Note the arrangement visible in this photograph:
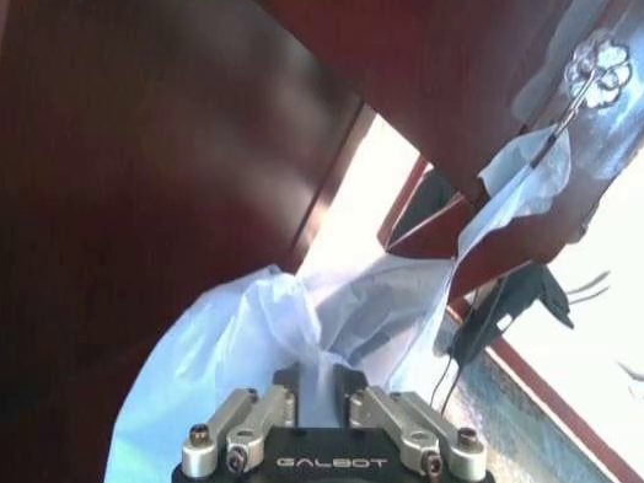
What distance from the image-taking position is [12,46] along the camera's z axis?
0.357 m

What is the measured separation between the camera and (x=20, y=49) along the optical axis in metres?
0.364

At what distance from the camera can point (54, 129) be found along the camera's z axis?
419mm

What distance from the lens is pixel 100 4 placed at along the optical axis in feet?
1.309

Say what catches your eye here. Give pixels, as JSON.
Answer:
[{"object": "bag", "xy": [257, 332]}]

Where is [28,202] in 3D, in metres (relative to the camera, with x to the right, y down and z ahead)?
(-0.332, -0.033, 0.432)

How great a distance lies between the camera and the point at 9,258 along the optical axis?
17.53 inches

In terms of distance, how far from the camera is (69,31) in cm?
38.7

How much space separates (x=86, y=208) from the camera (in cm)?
47.2

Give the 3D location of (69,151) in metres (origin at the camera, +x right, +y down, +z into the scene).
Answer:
(-0.286, -0.076, 0.436)

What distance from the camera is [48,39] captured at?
37.8 cm

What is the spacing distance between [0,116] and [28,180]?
0.063m
